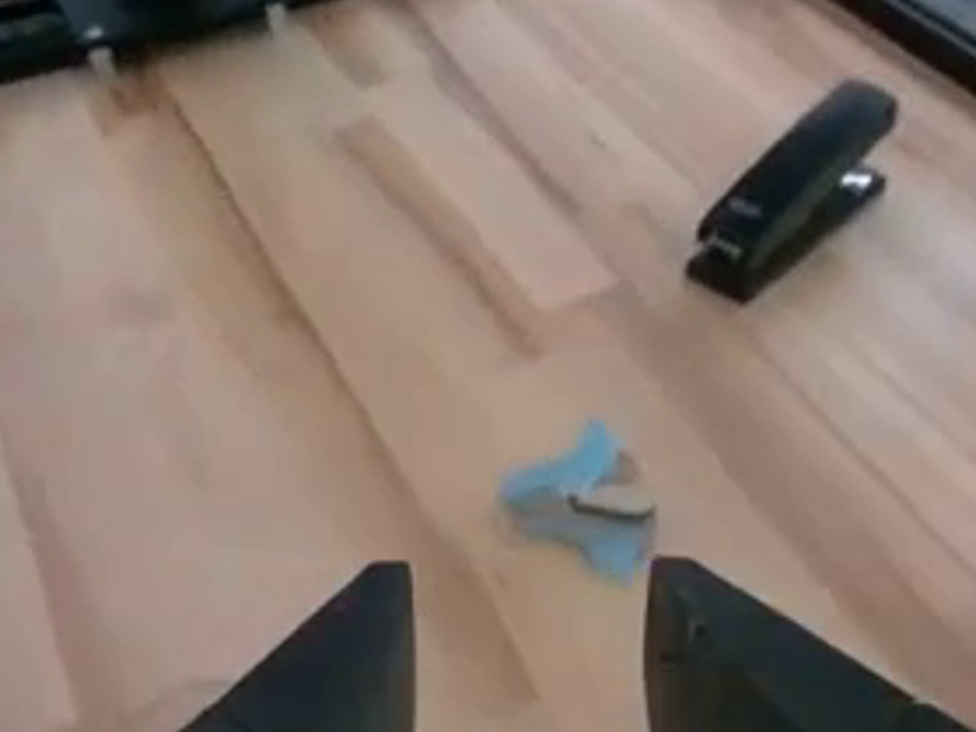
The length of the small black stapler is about twelve centimetres.
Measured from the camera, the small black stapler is forty-nine centimetres away.
